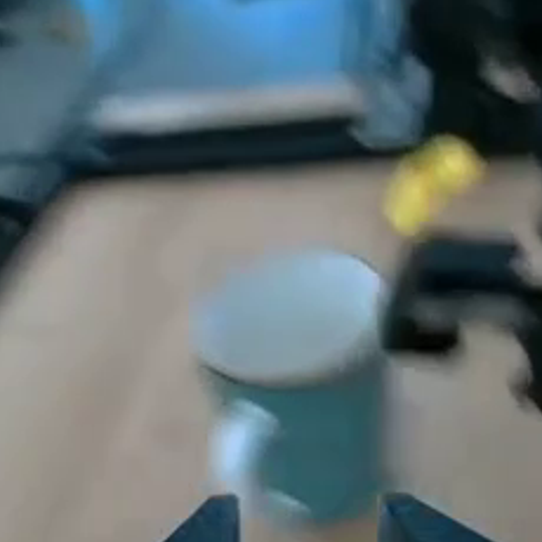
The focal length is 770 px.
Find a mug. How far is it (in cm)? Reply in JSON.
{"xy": [286, 319], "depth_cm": 34.5}
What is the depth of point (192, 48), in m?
3.53
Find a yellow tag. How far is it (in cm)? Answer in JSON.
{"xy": [418, 203], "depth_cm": 58.9}
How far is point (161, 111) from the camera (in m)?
0.81
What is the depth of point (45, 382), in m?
0.54
